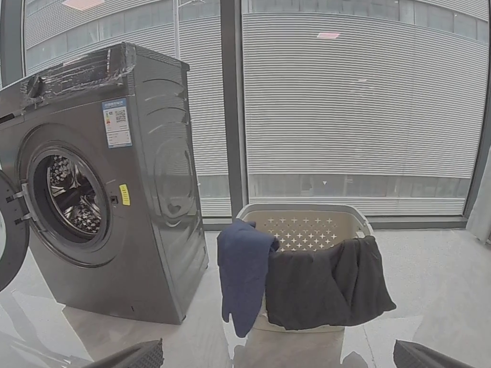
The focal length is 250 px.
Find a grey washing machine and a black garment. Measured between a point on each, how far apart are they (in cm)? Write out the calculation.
Grey washing machine: at (91, 134), depth: about 50.0 cm
Black garment: at (336, 286), depth: about 60.0 cm
Offset in the image plane: about 70.3 cm
Depth offset = 60.0 - 50.0 = 10.0 cm
Distance = sqrt(offset in the image plane^2 + depth offset^2) = sqrt(70.3^2 + 10.0^2) = 71.0 cm
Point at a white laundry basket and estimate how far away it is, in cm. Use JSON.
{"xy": [311, 228], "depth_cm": 85.0}
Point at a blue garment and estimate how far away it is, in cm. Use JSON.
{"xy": [244, 248], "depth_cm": 58.4}
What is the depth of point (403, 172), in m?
1.327
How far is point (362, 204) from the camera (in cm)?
141.9
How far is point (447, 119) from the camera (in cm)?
118.4
